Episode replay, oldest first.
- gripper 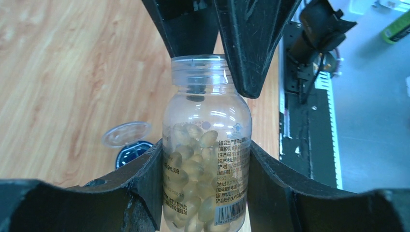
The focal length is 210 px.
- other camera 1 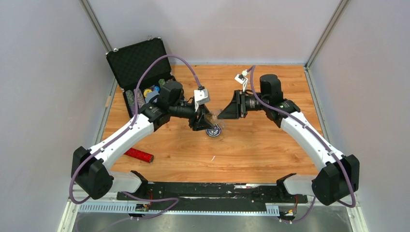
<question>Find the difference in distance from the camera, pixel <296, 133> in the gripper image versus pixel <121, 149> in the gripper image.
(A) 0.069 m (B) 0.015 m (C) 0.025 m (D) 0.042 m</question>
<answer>A</answer>
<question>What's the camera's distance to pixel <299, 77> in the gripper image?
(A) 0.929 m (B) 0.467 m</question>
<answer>B</answer>
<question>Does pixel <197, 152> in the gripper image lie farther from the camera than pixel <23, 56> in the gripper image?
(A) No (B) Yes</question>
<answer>A</answer>
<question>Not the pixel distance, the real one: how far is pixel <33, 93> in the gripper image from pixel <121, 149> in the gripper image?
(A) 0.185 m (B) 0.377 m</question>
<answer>A</answer>
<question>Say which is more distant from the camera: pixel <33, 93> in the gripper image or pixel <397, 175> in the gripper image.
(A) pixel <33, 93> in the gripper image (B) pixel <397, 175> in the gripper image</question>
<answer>B</answer>
